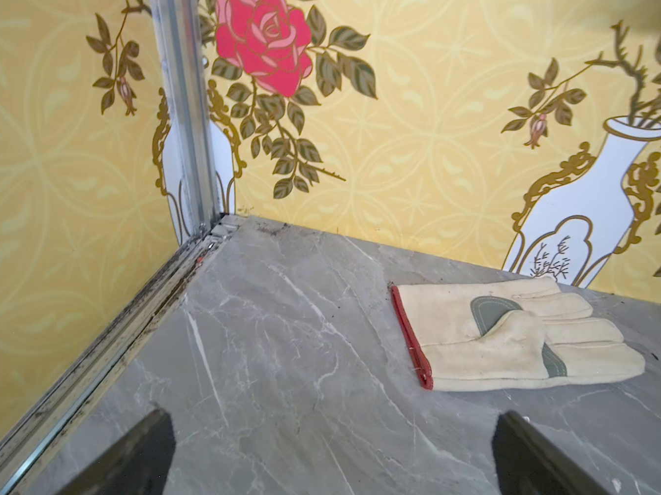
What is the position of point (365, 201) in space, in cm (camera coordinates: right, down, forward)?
(5.1, -6.3, 47.9)

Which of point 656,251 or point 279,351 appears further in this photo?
point 656,251

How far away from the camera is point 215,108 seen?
1.481ft

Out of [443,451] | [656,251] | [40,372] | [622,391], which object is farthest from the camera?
[656,251]

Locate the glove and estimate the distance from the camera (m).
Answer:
[513,336], 0.355 m

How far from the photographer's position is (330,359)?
12.95 inches

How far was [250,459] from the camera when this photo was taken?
254 millimetres

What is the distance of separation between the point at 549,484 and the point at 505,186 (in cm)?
42.1

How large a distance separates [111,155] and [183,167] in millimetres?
125

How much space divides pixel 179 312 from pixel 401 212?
31.4 centimetres

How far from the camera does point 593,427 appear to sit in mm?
302

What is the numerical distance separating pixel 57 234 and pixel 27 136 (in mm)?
84

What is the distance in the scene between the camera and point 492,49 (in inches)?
14.16

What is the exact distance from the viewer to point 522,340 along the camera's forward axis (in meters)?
0.352

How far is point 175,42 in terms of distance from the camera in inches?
15.26

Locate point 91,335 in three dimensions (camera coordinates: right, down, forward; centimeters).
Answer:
(-26.3, 9.1, 36.3)

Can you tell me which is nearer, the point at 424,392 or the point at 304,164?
the point at 424,392

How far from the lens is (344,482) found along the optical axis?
0.249 m
